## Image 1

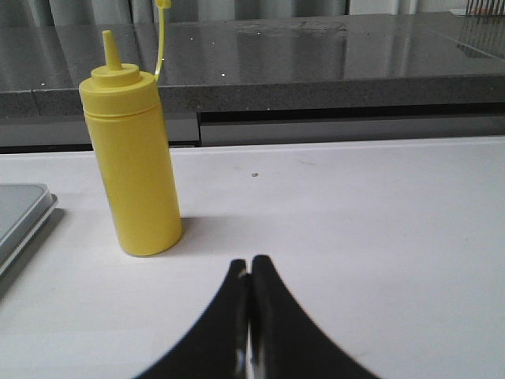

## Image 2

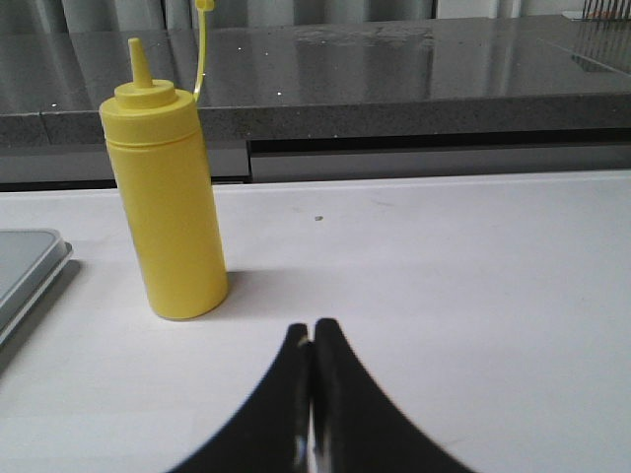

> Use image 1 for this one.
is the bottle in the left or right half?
Left.
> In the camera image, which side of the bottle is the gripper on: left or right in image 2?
Right.
